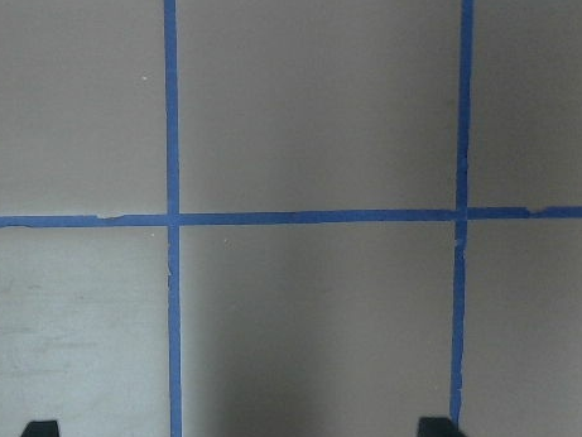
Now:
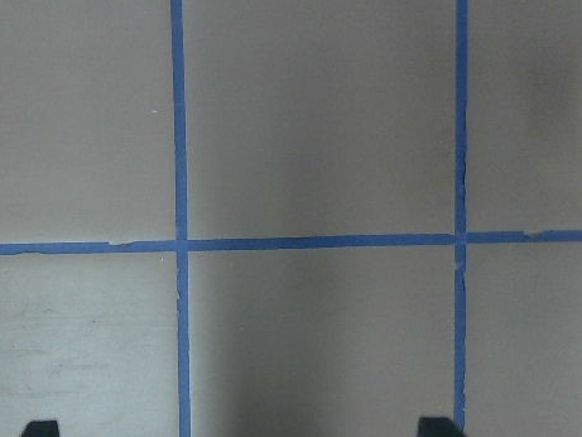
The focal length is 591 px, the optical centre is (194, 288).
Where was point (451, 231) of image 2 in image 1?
[452, 207]
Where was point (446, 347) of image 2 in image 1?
[444, 327]
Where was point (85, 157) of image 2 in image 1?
[72, 126]
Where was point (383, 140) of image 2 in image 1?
[383, 111]
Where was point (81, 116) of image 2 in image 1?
[68, 83]
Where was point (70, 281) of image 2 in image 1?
[56, 256]
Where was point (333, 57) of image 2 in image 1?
[333, 23]
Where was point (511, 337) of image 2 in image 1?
[511, 317]
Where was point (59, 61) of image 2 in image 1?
[45, 23]
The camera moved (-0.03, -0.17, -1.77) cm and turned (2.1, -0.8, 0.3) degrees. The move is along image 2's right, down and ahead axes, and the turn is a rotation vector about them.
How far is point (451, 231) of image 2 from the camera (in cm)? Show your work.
Same point in image 1: (452, 207)
Lens distortion: small
Without the rotation = (452, 207) rotated by (-2.1, 0.8, -0.3) degrees = (460, 227)
Parallax in x = 460 - 451 = 9 px, too small to triangulate
Estimated depth ~ 50.5 cm
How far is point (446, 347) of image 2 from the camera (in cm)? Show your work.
Same point in image 1: (444, 327)
Lens distortion: small
Without the rotation = (444, 327) rotated by (-2.1, 0.8, -0.3) degrees = (455, 348)
Parallax in x = 455 - 446 = 9 px, too small to triangulate
Estimated depth ~ 51.0 cm
